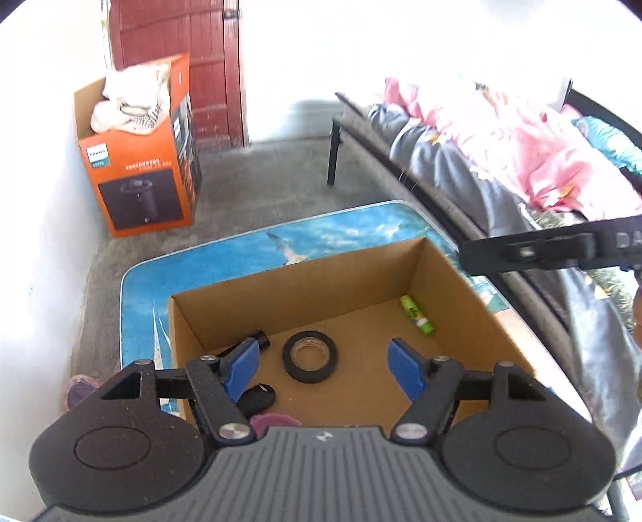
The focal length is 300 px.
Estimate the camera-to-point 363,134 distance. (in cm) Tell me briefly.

110.5 centimetres.

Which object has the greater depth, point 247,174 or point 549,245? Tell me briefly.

I think point 247,174.

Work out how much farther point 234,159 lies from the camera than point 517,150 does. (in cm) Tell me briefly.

106.3 centimetres.

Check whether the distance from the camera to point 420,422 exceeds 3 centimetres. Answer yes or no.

yes

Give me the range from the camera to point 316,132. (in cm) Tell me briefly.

197.8 centimetres or so.

